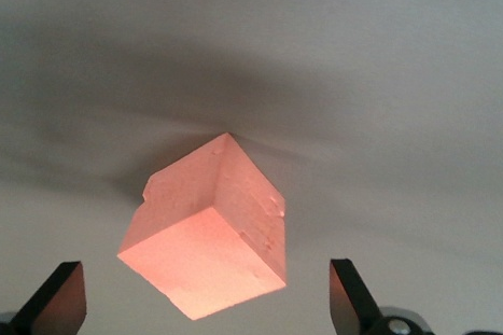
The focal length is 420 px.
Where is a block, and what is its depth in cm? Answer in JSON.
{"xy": [205, 238], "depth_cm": 19.0}
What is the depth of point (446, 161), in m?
0.231
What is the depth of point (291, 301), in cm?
30.4
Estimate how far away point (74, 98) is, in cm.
23.0
